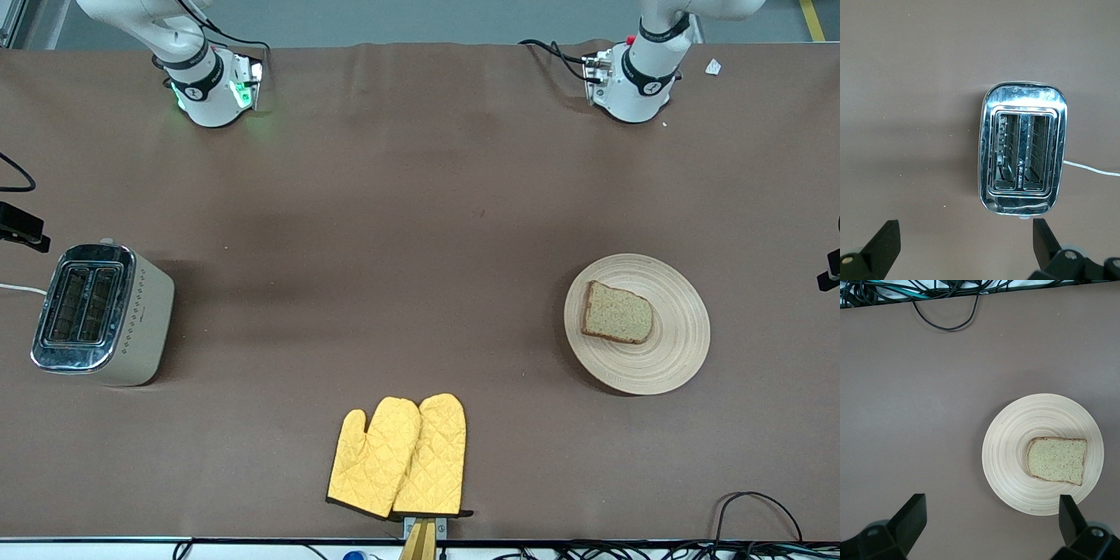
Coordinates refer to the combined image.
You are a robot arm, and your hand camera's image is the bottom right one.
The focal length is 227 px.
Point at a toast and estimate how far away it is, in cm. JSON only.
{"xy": [1057, 460], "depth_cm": 56.1}
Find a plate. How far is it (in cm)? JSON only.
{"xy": [1005, 455], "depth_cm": 56.7}
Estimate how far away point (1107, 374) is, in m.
0.593
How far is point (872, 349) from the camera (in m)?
0.546
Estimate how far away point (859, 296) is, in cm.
53.2
